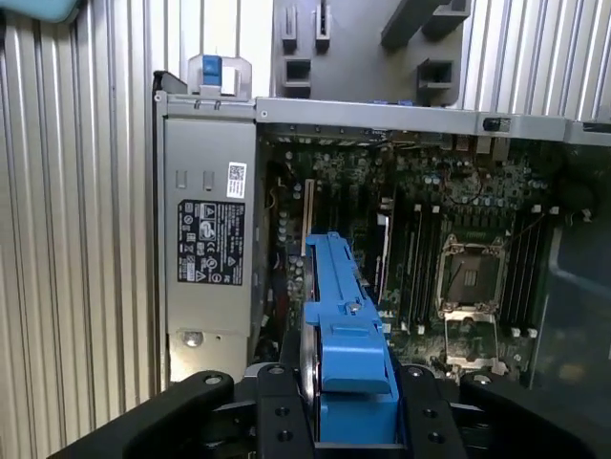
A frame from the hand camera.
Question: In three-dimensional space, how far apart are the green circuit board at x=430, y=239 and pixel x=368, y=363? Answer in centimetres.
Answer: About 34.6 cm apart.

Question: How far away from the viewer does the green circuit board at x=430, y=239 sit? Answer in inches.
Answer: Roughly 16.8 in.

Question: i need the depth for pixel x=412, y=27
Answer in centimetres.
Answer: I'd say 34.8 cm.

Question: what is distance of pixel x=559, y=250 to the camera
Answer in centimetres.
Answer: Its depth is about 42.9 cm.

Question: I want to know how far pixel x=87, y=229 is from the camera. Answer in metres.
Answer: I'd say 0.445 m.

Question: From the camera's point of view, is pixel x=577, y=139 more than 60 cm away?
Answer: no

